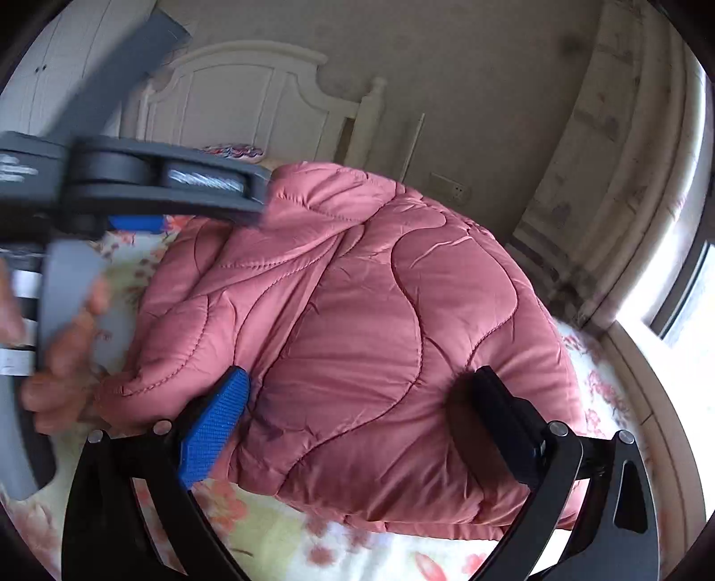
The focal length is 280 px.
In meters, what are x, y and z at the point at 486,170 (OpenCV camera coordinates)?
(0.518, -0.507, 0.961)

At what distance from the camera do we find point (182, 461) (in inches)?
2.19

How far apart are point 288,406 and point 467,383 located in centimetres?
7.3

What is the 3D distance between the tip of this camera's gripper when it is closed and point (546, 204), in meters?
0.882

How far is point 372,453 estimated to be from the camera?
0.288ft

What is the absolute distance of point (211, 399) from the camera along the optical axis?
0.081 meters

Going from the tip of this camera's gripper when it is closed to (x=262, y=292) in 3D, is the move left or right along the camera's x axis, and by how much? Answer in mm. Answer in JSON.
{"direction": "left", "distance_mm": 44}

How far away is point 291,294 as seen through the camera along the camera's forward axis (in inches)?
4.79

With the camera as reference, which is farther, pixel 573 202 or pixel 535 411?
pixel 573 202

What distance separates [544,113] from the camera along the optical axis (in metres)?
0.749

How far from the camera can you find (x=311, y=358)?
0.349 feet

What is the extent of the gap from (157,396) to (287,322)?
2.49 inches

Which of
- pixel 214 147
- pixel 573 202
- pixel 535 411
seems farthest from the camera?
pixel 214 147

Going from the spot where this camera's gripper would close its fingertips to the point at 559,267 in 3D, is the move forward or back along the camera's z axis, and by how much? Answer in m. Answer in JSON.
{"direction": "forward", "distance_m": 0.470}

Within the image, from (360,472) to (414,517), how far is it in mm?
28

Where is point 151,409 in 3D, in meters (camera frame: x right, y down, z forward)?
(-0.074, 0.041, 0.072)

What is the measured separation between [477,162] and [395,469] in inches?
45.44

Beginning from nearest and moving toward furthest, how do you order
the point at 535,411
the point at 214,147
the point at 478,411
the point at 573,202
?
the point at 535,411, the point at 478,411, the point at 573,202, the point at 214,147

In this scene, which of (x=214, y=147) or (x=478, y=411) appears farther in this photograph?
(x=214, y=147)

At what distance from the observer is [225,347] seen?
10.0 cm

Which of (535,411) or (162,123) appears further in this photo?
(162,123)

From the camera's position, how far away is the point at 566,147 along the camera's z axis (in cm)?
61.2

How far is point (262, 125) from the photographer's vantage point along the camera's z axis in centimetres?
105.6

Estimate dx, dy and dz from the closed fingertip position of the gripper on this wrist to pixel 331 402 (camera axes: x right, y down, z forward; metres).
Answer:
(-0.012, 0.003, -0.032)

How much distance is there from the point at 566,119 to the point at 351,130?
0.932 meters

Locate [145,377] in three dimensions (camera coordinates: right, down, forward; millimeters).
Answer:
(-76, 29, 74)

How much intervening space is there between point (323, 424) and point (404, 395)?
3.3 cm
